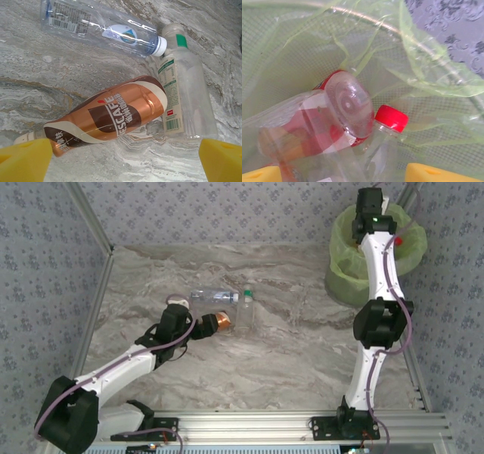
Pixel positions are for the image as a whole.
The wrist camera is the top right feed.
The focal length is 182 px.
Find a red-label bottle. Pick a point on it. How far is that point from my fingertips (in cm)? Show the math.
Where the fingertips would meet: at (343, 173), depth ≈ 9.3 cm
Red-label bottle: at (345, 104), depth ≈ 17.2 cm
Ahead = object depth - fingertip depth = 17.2 - 9.3 = 7.9 cm
Right of the fingertips ≈ 0.3 cm
Down from the fingertips ≈ -3.5 cm
Distance = √(ahead² + right² + down²) = √(7.9² + 0.3² + (-3.5)²) = 8.6 cm
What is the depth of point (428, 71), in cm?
14.2
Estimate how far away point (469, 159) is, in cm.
14.9
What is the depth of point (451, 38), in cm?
20.9
